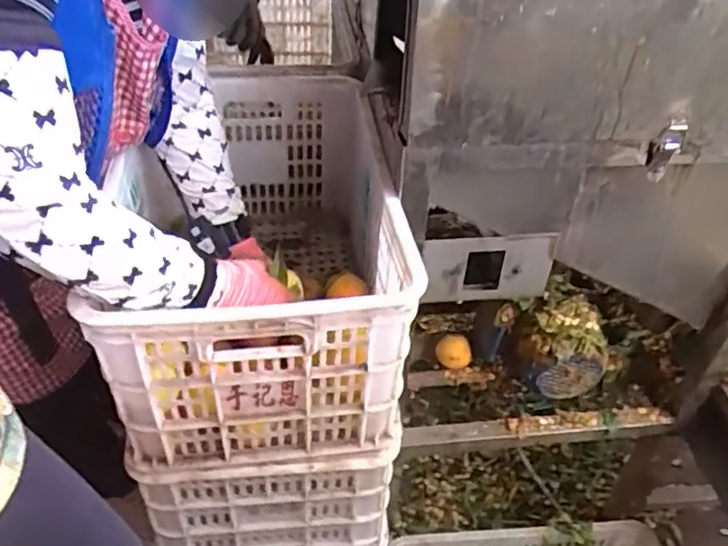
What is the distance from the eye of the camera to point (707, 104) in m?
0.732

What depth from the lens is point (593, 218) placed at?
34.73 inches

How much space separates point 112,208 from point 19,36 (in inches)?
6.08

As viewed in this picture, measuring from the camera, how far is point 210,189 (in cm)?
86.5

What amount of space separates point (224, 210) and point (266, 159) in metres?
0.198

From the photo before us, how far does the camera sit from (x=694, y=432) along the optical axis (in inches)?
49.05

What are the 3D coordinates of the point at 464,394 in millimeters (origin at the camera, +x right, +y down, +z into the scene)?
(290, 348, 1775)

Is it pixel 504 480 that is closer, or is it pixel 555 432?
pixel 555 432

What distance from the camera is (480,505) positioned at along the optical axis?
1.523m

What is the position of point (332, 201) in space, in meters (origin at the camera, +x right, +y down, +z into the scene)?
(-0.058, -0.132, 1.140)

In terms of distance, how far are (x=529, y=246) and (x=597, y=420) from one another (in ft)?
1.565

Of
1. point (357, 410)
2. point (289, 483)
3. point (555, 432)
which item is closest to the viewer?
point (357, 410)

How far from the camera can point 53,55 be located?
0.492m

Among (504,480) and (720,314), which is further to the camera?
(504,480)

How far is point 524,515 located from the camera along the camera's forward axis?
4.886ft

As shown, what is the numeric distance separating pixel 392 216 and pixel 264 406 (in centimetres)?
26.8

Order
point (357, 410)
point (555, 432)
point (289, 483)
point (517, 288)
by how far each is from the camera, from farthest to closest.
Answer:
1. point (555, 432)
2. point (517, 288)
3. point (289, 483)
4. point (357, 410)

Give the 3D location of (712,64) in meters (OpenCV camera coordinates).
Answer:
(0.396, -0.237, 0.703)

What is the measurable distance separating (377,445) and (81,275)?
42.8cm

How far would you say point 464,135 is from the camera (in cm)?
70.1

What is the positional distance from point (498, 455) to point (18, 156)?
143.2 cm

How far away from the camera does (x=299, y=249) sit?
1080 mm

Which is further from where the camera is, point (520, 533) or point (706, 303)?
point (520, 533)
